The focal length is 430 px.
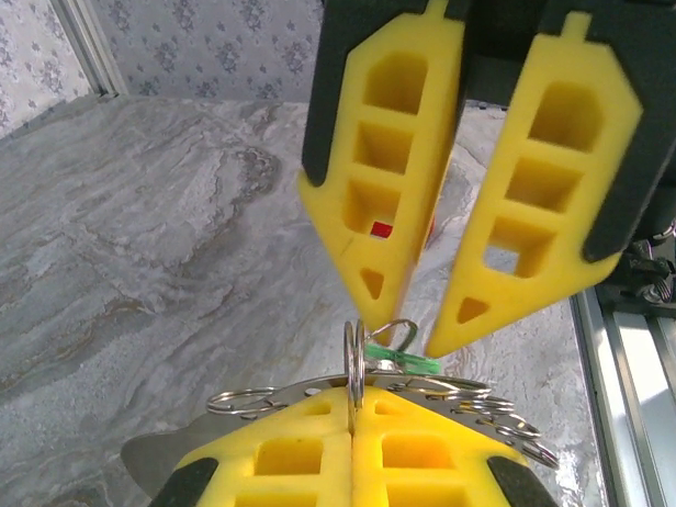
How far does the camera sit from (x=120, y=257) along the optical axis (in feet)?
1.328

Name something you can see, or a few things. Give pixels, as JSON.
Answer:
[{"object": "keyring", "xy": [357, 356]}]

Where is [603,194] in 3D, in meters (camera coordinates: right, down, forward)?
(0.045, -0.010, 0.071)

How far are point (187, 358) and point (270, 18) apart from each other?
1.757ft

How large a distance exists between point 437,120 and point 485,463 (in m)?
0.057

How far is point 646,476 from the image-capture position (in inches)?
9.35

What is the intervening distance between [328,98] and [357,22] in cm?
1.4

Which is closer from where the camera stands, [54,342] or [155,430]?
[155,430]

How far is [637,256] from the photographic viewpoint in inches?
13.35

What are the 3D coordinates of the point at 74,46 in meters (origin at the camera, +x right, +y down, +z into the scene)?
(-0.441, -0.346, 0.716)

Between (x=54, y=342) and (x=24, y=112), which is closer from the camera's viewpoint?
(x=54, y=342)

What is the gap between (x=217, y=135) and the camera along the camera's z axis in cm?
56.7

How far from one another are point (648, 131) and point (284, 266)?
329 mm

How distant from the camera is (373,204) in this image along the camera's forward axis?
0.092m

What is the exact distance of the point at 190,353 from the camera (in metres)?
0.320

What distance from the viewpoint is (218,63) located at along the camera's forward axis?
71.2cm

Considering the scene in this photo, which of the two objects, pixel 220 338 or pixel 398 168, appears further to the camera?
pixel 220 338

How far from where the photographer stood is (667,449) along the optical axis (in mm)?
247
